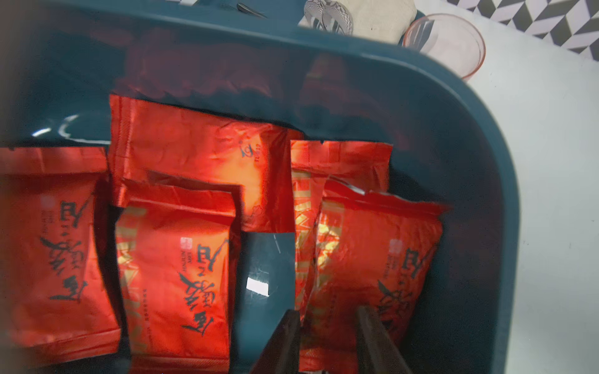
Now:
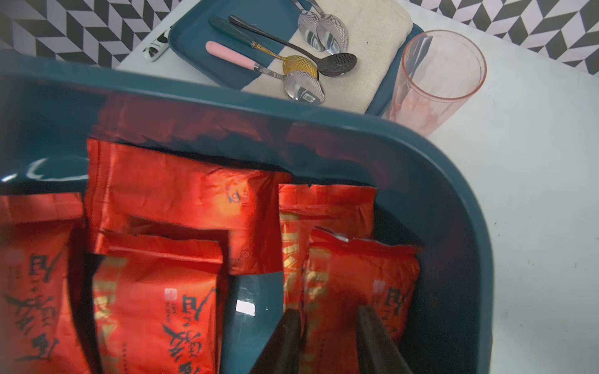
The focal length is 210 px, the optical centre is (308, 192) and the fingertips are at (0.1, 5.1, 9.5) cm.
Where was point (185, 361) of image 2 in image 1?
[200, 310]
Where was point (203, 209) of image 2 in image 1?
[217, 163]
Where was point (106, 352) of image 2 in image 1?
[128, 297]
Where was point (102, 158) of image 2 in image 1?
[123, 114]
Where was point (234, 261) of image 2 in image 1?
[247, 218]
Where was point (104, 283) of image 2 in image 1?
[125, 229]
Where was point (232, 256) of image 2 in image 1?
[245, 212]
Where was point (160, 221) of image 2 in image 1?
[177, 175]
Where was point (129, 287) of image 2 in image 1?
[148, 235]
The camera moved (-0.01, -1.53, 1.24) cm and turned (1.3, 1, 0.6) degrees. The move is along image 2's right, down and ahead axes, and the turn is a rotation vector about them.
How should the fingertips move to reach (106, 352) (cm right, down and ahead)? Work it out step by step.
Same point in image 1: (128, 297)
Lens distortion: small
With the camera's turn undone = (128, 297) rotated by (-1.3, -1, -0.6) degrees = (120, 307)
Shift in y = 307 - 352 = -45 px
Pixels from centre = 307 - 192 = 115 px
Depth = (focal length · move down - pixels from centre · move ahead) / shift = (210 · (-1.53) - 115 · 1.24) / (-45) = (-321.3 - 142.6) / (-45) = -463.9 / (-45) = 10.3 cm
Right of the camera ≈ -10.0 cm
Down from the camera ≈ 7.3 cm
From the fingertips = (right, down, depth) - fingertips = (-10.0, 7.3, 10.3) - (0.1, 5.1, 9.5) = (-10.1, 2.2, 0.8) cm
Would closing now pinch that exact spot? no
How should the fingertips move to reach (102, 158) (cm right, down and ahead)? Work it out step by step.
Same point in image 1: (123, 114)
Lens distortion: small, but non-square pixels can throw off triangulation
Depth by eye ≈ 10.5 cm
Right of the camera = (x - centre x) · depth / focal length = (102 - 308) · 10.5 / 210 = -10.3 cm
Down from the camera = (y - centre y) · depth / focal length = (158 - 192) · 10.5 / 210 = -1.7 cm
From the fingertips = (right, down, depth) - fingertips = (-10.3, -1.7, 10.5) - (0.1, 5.1, 9.5) = (-10.4, -6.8, 1.0) cm
Would closing now pinch that exact spot? no
